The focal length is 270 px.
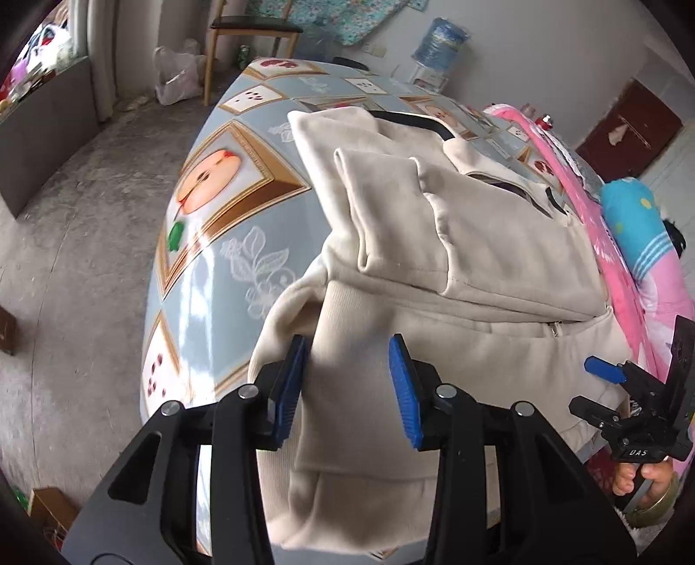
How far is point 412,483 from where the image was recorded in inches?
3.77

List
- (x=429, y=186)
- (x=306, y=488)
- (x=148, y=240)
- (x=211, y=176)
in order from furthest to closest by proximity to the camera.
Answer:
(x=148, y=240) > (x=429, y=186) > (x=211, y=176) > (x=306, y=488)

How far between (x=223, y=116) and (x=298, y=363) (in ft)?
0.89

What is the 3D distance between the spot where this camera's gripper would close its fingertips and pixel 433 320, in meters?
0.05

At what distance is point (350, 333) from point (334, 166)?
0.12 m

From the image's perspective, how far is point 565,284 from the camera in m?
0.24

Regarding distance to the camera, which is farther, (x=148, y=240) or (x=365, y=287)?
(x=148, y=240)

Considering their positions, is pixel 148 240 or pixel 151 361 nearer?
pixel 151 361

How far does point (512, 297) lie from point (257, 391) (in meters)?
0.19

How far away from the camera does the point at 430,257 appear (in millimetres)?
164

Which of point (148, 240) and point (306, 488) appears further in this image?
point (148, 240)

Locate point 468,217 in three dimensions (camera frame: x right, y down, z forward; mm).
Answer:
(111, -55, 226)

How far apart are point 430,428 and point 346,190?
0.14 metres

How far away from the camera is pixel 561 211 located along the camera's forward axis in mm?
367

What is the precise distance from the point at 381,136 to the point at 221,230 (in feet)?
0.56

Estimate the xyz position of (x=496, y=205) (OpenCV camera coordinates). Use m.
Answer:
(0.161, -0.078, 0.253)

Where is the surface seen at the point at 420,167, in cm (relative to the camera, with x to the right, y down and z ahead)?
(6.0, -9.2, 20.6)

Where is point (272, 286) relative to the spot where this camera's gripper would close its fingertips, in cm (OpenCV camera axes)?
(-4.2, -2.9, 1.1)

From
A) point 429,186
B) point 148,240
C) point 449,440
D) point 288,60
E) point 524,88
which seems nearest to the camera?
point 449,440

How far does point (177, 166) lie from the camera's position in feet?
2.35

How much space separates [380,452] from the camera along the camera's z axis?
0.322 ft

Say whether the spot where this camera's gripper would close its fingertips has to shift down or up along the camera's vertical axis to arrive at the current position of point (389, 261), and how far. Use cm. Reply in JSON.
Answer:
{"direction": "up", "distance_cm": 4.3}

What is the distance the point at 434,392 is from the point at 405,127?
29.4 centimetres

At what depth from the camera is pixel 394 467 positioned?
0.10 metres

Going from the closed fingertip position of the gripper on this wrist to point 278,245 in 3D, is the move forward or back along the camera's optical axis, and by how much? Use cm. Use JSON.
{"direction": "forward", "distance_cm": 2.4}

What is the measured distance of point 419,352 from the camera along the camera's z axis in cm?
13.6

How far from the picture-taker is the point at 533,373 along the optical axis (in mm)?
159
